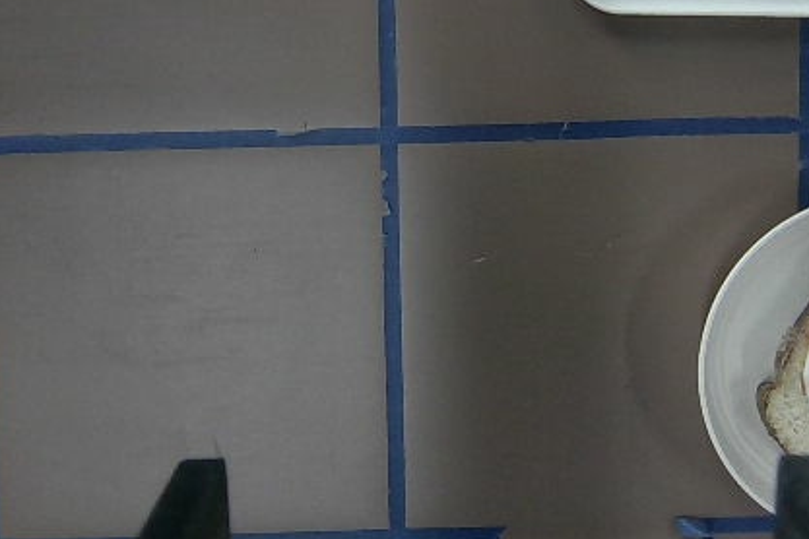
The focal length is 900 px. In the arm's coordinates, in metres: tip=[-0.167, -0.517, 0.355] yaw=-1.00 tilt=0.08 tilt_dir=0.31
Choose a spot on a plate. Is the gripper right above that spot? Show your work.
Plate: pixel (775, 280)
Where the gripper would land: (438, 239)
Offset right in the image: about 0.193 m
Offset up in the image: about -0.029 m
Image right, in the arm's axes = (cos(yaw), sin(yaw)) = (cos(-1.00), sin(-1.00)) = (0.540, -0.841)
Image up, in the arm's axes = (-sin(yaw), cos(yaw)) = (0.841, 0.540)
Move = offset right * image right + offset up * image up = 0.193 * (0.540, -0.841) + (-0.029) * (0.841, 0.540) = (0.080, -0.178) m
Target = tip + move = (-0.167, -0.517) + (0.080, -0.178) = (-0.087, -0.695) m
Distance to move = sqrt(0.080^2 + (-0.178)^2) = 0.195 m
Lined up (within 0.02 m)? 0.195 >= 0.02, so no
